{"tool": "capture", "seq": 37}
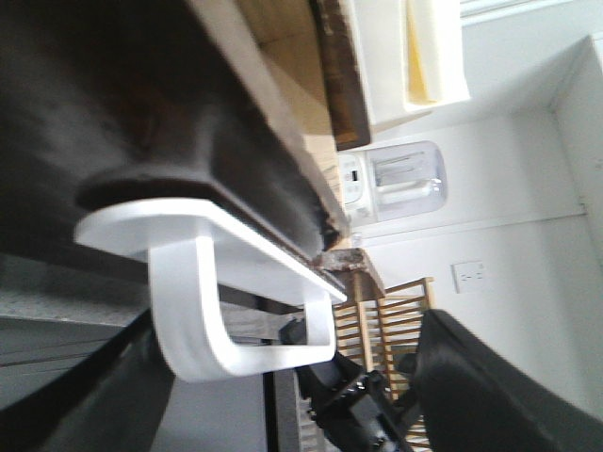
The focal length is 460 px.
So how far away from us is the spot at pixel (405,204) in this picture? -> 53.0 inches.
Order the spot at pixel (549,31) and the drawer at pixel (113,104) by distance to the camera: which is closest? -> The drawer at pixel (113,104).
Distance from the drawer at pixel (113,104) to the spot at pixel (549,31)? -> 49.7 inches.
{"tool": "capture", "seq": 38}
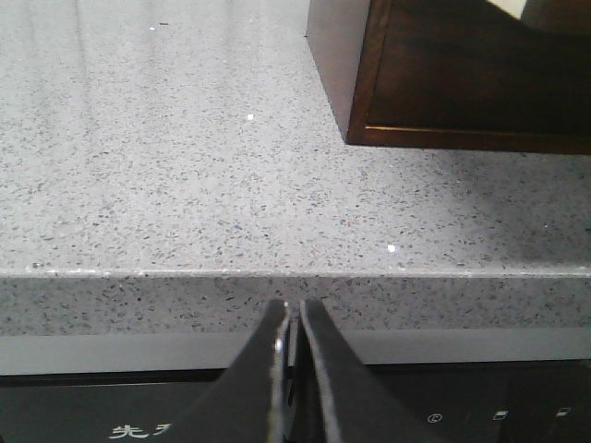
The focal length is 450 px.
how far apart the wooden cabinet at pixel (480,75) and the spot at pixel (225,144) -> 6.2 inches.
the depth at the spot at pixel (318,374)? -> 3.1 inches.
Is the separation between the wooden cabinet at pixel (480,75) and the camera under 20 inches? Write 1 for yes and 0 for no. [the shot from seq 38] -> 1
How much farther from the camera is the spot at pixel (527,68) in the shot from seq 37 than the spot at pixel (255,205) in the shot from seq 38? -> 39.8 inches.
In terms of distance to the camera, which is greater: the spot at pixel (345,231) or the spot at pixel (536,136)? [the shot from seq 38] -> The spot at pixel (536,136).
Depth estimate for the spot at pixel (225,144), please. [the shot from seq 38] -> 10.9 inches.
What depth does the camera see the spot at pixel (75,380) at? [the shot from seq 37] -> 3.0 inches.
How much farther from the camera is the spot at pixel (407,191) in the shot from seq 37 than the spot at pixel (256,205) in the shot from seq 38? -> 43.7 inches.
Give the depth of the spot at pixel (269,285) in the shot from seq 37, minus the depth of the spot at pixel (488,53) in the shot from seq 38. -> -4.8 inches.
